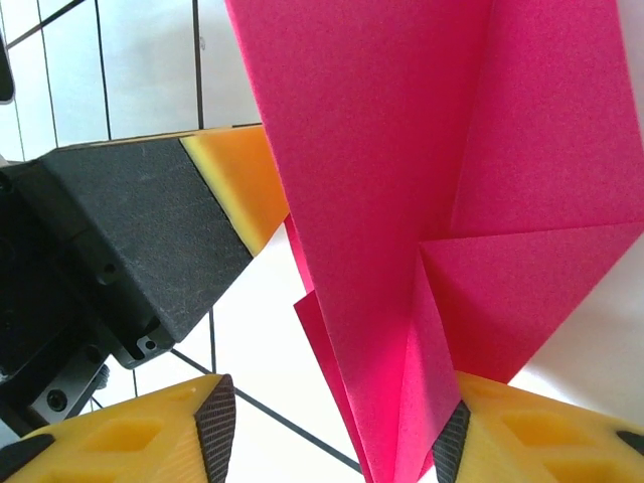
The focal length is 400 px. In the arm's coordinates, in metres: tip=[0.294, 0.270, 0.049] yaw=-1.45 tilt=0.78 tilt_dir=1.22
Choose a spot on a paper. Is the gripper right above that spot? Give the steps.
Paper: at (426, 121)
Going straight down, the gripper lands at: (412, 344)
Error right in the image ≈ 0.016 m
Error up in the image ≈ 0.060 m
Image right, in the arm's axes = (cos(yaw), sin(yaw)) = (cos(-1.45), sin(-1.45)) = (0.121, -0.993)
Image up, in the arm's axes = (-sin(yaw), cos(yaw)) = (0.993, 0.121)
Move = error right · image right + error up · image up = 0.016 · (0.121, -0.993) + 0.060 · (0.993, 0.121) = (0.062, -0.009) m
Target = tip + move = (0.294, 0.270) + (0.062, -0.009) = (0.356, 0.261) m
Distance to move = √(0.062² + (-0.009)²) = 0.063 m
Lined up (within 0.02 m)? 0.063 ≥ 0.02, so no
